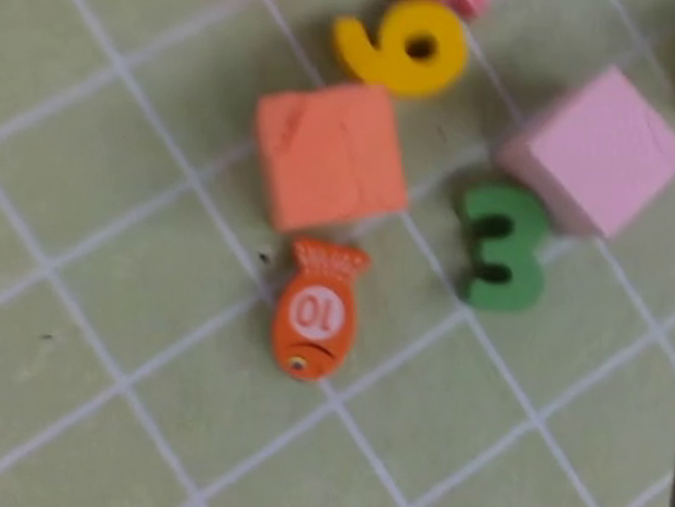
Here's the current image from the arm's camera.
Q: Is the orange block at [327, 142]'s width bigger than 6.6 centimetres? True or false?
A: false
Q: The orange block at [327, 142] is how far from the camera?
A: 293 millimetres
